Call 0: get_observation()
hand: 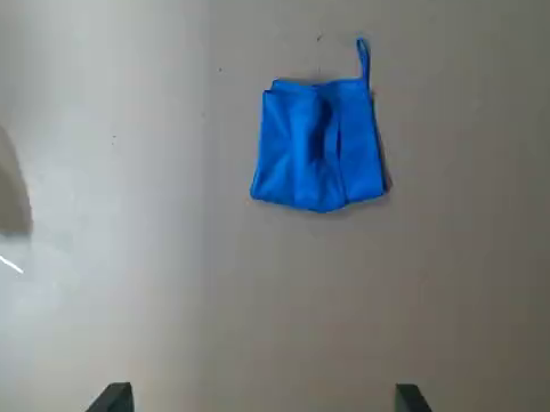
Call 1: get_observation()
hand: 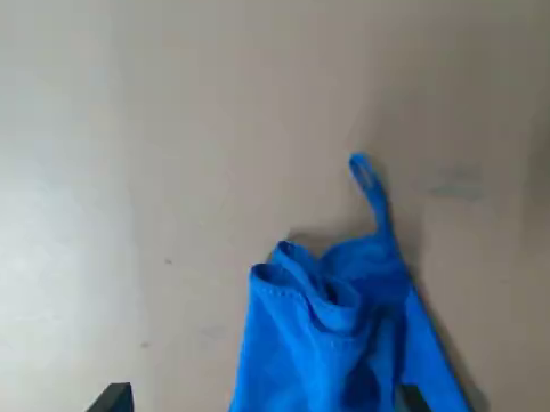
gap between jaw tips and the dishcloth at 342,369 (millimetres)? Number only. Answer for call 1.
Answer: 105
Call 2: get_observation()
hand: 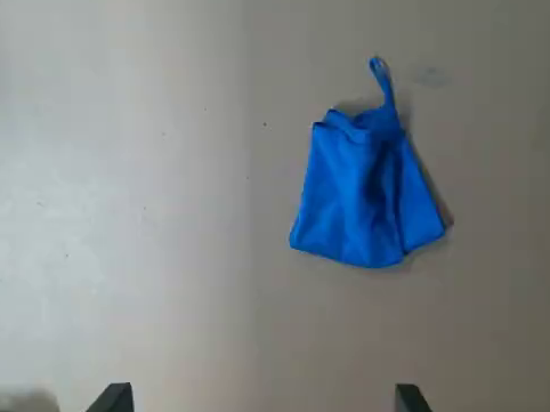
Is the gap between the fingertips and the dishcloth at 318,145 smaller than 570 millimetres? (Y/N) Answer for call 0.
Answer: Y
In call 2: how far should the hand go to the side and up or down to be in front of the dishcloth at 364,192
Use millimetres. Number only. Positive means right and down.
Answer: [78, -63]
